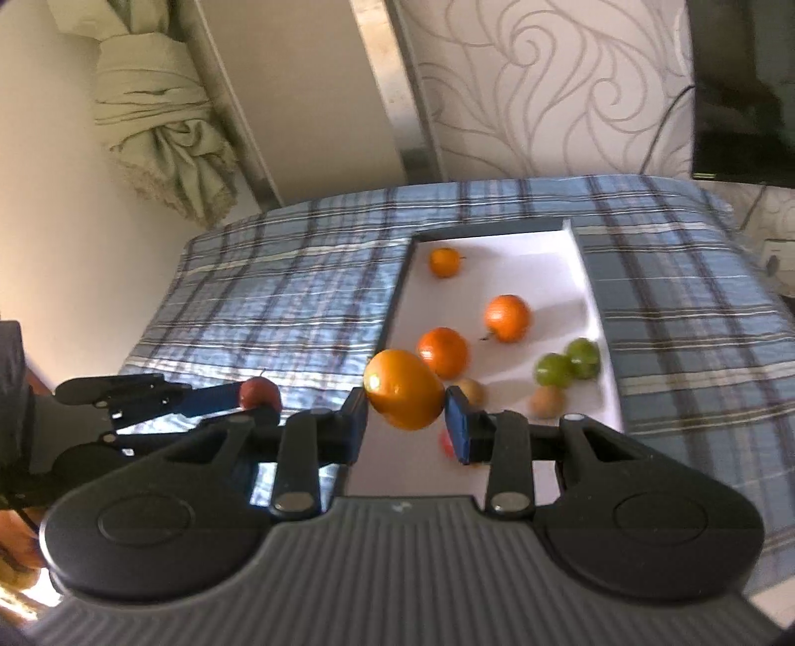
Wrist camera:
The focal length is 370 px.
(1) Which side edge, right or left, could the tray @ 528,259 reach only after the longer sideways trip?
Solution: Left.
(2) Panning which way, left or right, would be sensible if you want the tray @ 528,259 centred in the shot?
Solution: Right.
